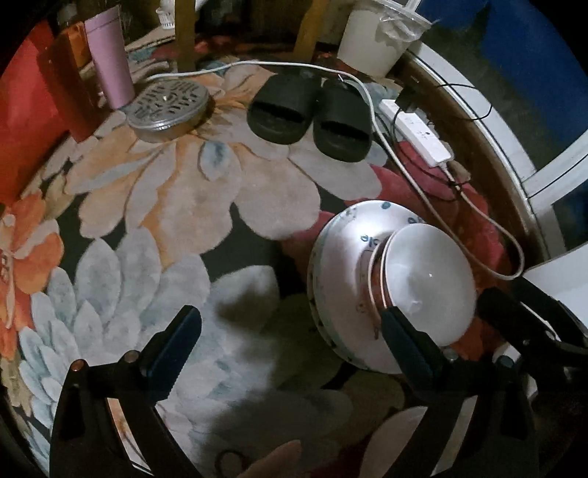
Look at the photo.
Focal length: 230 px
1. Estimate the distance from the camera to the spot at (474, 178).
a: 42.4 cm
b: 22.8 cm
a: 42.4 cm
2. Estimate the distance from the camera to the spot at (348, 280).
a: 33.8 cm
b: 22.4 cm
b: 22.4 cm
3. Estimate the distance from the camera to the spot at (335, 186).
a: 30.2 cm
b: 14.6 cm
c: 62.7 cm
d: 129.8 cm
a: 30.2 cm
